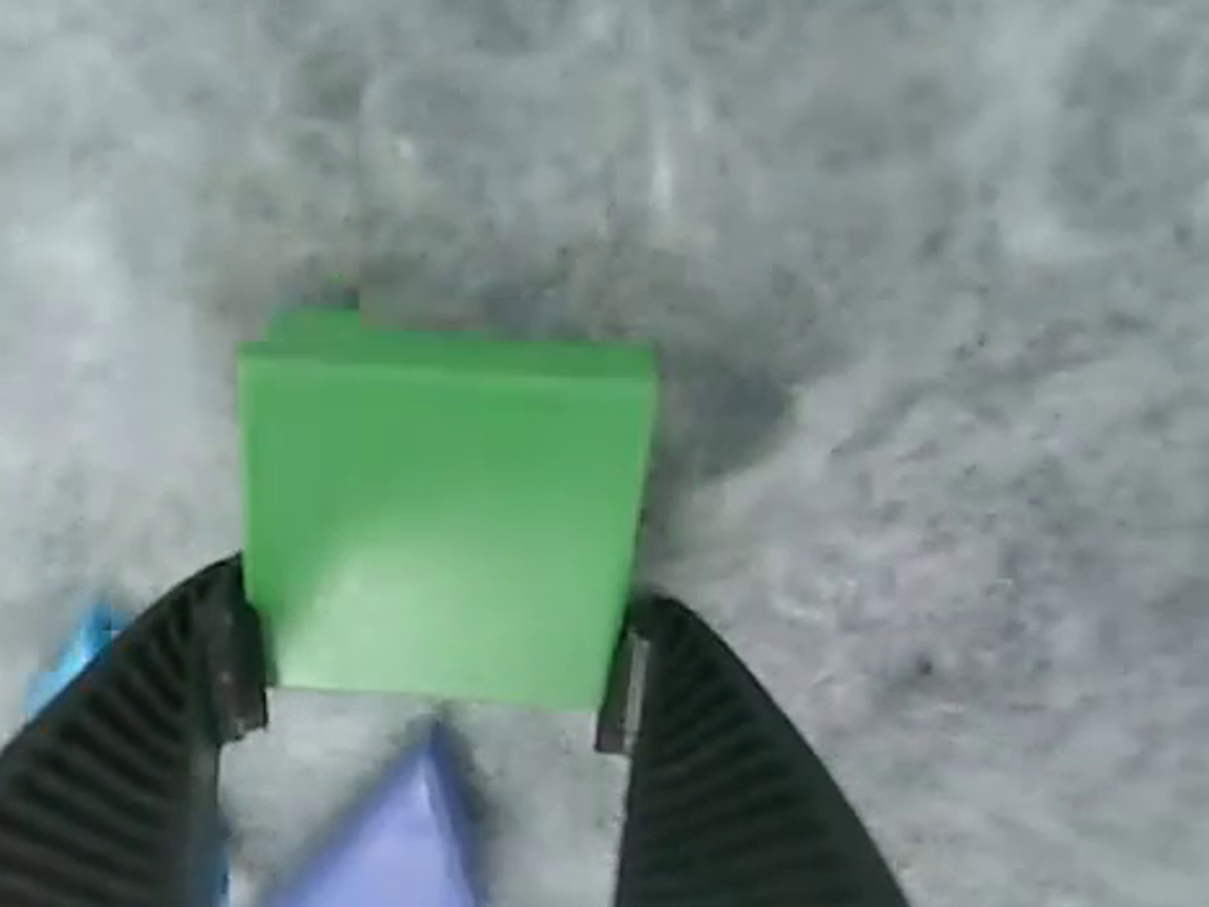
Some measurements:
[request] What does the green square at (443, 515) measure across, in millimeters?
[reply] 38 millimeters, roughly.
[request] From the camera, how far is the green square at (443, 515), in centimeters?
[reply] Roughly 11.0 centimeters from the viewpoint.
